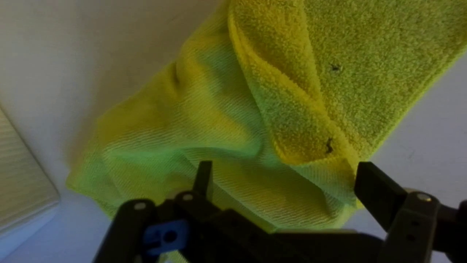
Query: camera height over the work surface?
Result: Roughly 207 millimetres
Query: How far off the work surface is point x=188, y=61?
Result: Roughly 31 millimetres
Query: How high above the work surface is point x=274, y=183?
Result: Roughly 20 millimetres
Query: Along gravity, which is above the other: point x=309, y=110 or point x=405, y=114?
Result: Point x=309, y=110
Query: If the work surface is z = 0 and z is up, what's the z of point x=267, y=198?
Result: Roughly 25 millimetres
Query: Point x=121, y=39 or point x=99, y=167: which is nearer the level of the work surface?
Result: Point x=121, y=39
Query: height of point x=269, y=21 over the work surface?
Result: Roughly 26 millimetres
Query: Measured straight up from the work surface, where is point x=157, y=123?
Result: Roughly 37 millimetres
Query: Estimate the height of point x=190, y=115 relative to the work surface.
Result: Roughly 38 millimetres
